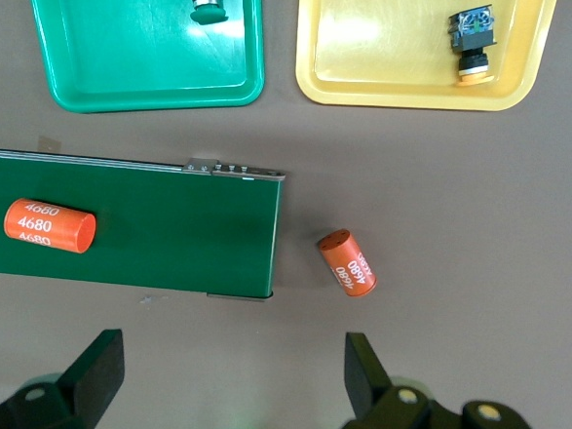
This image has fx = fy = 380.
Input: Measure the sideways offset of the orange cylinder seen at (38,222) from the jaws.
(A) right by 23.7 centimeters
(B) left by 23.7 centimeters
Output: B
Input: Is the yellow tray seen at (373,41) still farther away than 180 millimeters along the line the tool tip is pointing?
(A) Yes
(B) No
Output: A
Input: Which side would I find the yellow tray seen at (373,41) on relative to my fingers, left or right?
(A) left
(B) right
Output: B
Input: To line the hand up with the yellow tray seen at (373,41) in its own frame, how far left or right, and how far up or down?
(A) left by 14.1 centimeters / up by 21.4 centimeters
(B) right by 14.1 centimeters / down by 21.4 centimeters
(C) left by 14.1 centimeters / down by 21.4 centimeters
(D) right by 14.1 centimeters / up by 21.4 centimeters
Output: D
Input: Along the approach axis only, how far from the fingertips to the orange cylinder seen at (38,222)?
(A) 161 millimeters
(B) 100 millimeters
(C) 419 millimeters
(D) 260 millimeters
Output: D
